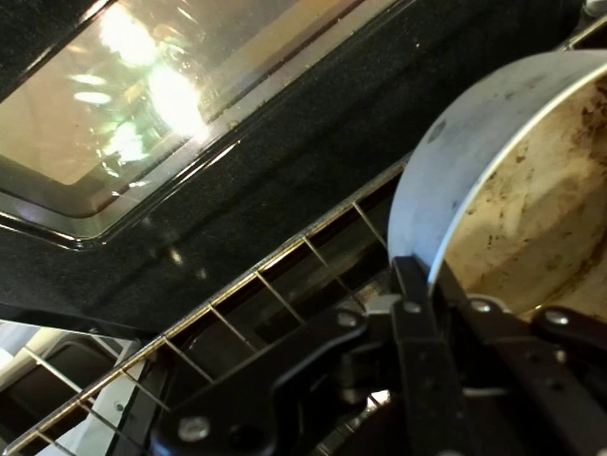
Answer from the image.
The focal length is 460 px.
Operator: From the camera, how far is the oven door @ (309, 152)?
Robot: 0.443 m
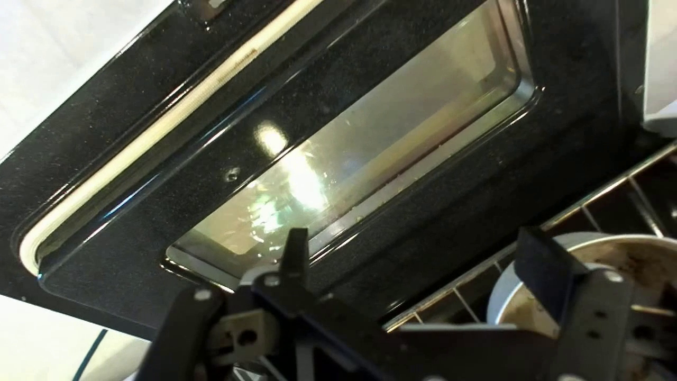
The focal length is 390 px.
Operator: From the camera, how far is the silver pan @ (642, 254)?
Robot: 0.275 m
